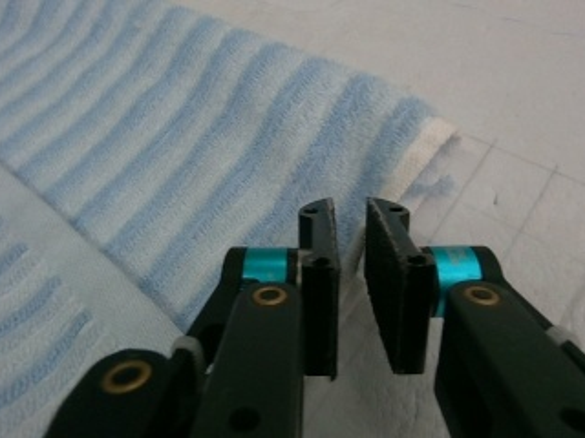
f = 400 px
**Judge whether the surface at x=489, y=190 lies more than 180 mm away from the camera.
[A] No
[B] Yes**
A

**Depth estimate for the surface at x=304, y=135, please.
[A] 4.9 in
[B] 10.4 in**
A

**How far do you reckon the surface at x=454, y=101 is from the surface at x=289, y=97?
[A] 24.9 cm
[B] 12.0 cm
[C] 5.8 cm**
C

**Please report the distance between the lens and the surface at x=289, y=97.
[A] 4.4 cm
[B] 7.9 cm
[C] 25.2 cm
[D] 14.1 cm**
D

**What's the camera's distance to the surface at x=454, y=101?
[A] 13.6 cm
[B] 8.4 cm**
A

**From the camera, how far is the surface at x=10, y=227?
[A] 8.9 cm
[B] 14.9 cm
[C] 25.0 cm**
B

